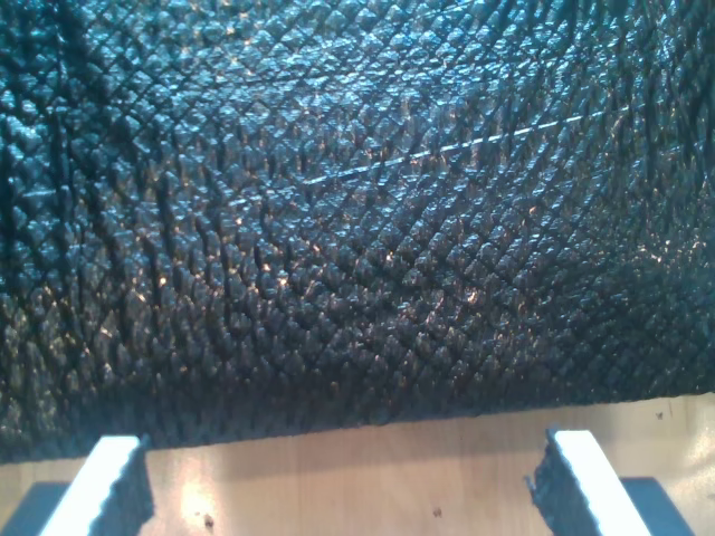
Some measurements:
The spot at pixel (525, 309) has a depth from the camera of 25.9 centimetres.
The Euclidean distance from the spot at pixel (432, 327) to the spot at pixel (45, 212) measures 15.0 centimetres.
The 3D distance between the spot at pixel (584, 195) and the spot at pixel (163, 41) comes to 17.7 centimetres.
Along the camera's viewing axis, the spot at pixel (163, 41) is 27.1 centimetres out.
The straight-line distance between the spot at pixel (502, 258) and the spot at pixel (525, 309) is 2.1 centimetres.
